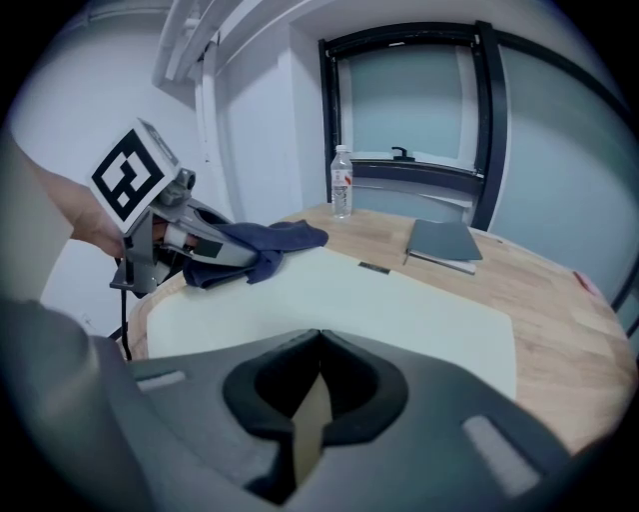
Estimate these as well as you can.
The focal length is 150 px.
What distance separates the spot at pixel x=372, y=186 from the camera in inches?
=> Roughly 34.8 in.
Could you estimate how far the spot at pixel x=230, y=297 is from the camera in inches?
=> Roughly 6.2 in.
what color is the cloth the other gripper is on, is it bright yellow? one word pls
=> Blue
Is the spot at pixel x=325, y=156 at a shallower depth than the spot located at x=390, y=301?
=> No.
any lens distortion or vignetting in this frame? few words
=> Yes, fisheye distortion with dark corners
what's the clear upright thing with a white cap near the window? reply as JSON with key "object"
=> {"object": "plastic bottle"}
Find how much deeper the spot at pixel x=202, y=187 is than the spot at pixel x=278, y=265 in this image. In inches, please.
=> Roughly 31.1 in.
